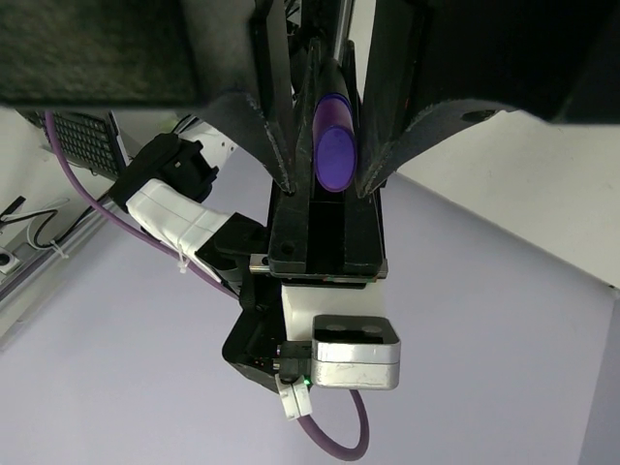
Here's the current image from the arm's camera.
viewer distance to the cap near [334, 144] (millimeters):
133
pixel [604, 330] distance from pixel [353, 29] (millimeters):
766
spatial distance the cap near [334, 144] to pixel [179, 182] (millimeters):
421
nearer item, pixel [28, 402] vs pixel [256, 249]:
pixel [256, 249]
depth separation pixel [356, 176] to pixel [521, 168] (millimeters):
533
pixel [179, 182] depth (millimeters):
509
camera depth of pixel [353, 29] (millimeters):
647
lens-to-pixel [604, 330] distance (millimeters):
760
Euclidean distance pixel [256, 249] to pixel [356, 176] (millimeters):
185
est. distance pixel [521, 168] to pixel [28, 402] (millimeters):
971
